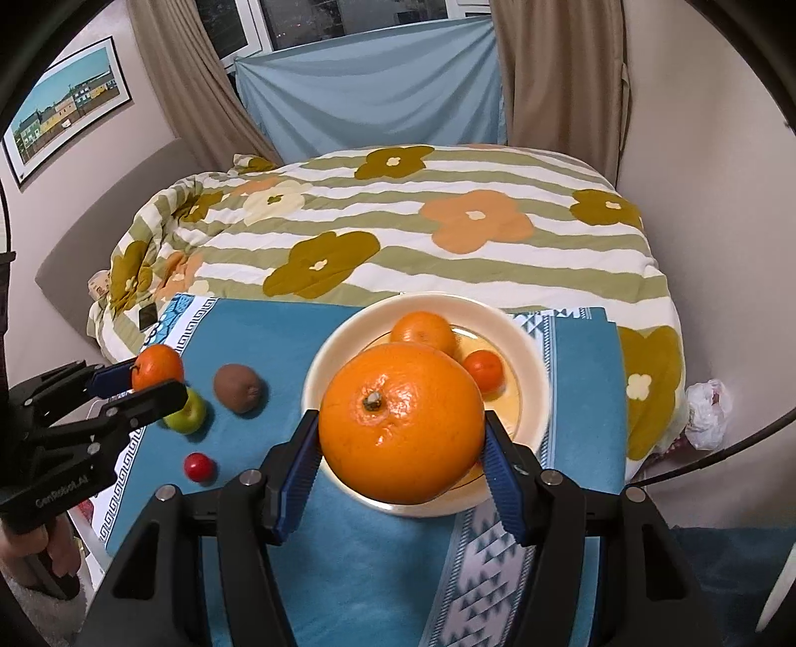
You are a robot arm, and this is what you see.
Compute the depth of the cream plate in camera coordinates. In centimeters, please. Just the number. 25.2
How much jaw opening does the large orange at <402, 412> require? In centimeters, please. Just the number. 5.6
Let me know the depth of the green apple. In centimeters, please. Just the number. 25.5
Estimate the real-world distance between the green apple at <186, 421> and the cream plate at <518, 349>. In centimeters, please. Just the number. 33.4
